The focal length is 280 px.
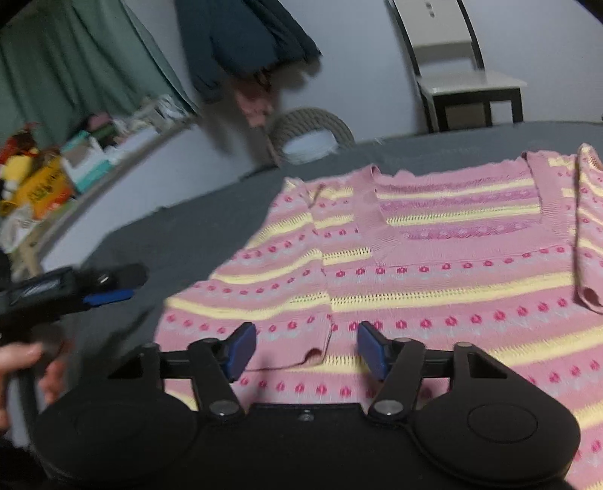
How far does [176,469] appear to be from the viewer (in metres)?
0.04

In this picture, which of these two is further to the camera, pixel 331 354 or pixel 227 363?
pixel 331 354

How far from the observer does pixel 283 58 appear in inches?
39.65

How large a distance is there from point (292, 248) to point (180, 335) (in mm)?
133

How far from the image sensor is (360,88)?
4.034 ft

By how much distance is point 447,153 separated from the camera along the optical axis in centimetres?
30.7

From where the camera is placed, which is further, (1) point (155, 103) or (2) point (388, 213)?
(1) point (155, 103)

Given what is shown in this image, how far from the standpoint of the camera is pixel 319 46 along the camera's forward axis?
42.96 inches

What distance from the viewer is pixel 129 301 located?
13.73 inches

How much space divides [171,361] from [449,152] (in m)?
0.37

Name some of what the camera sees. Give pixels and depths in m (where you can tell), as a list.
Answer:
- cluttered shelf (57, 177)
- pink knit sweater (433, 271): 0.190 m
- grey bed cover (181, 241): 0.409 m

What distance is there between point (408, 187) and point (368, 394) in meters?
0.21

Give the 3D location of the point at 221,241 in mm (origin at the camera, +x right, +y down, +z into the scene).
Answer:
(-116, -29, 362)

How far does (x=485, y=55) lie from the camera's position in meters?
0.89

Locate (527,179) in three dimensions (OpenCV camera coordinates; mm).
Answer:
(227, -86, 213)

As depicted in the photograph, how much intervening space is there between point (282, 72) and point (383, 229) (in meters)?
1.40

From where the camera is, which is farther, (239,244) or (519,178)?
(239,244)

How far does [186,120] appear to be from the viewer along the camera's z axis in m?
1.04
